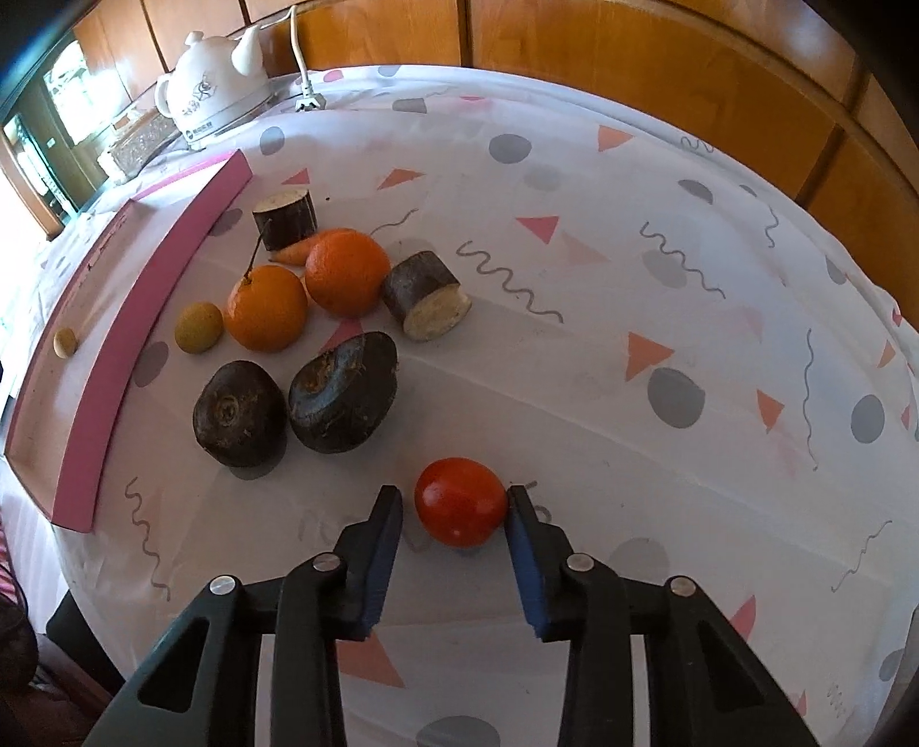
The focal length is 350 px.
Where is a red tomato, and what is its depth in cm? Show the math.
Position in the image: (459, 501)
Edges: (416, 481), (501, 523)
Size in pixels = sqrt((501 - 416)**2 + (523 - 481)**2) = 95 px
Physical size ~ 3.1 cm
Distance = focal length * physical size / size in pixels = 350 * 3.1 / 95 = 11.4 cm
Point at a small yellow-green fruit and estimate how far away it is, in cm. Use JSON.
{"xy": [198, 327], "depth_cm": 14.2}
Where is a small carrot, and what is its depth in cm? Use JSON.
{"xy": [293, 251], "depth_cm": 16.9}
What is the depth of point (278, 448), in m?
0.134
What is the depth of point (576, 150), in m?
0.195
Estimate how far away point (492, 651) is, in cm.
10.2
